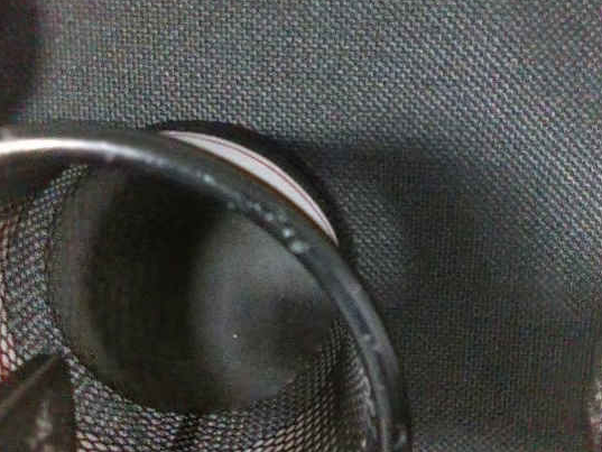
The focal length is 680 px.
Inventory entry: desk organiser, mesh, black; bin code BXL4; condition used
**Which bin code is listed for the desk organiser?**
BXL4

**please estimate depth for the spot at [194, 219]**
19.2 cm

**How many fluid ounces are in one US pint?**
16 fluid ounces

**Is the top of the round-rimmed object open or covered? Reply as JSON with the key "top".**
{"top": "open"}

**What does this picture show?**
It shows a close view down into a black mesh holder against dark grey woven fabric, with a white curved strip showing just beyond the rim.

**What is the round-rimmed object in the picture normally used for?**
It is normally used for holding small items such as pens and pencils.

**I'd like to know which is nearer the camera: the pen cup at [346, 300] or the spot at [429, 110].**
The pen cup at [346, 300]

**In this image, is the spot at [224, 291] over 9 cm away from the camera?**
Yes

